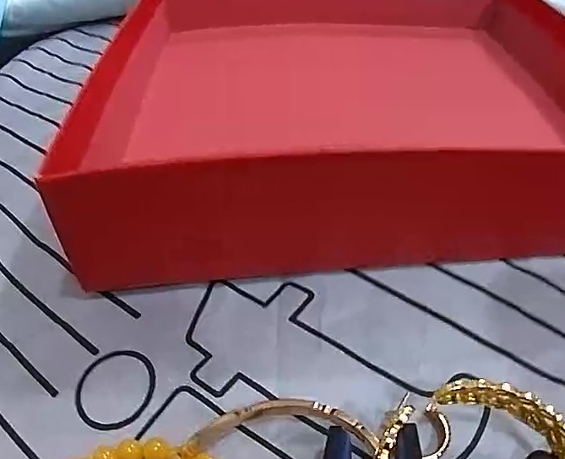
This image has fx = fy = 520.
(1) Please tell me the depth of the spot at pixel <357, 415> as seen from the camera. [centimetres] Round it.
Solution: ~13 cm
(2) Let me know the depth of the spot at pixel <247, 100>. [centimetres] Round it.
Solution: ~26 cm
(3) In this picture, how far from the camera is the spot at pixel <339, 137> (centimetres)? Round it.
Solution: ~23 cm
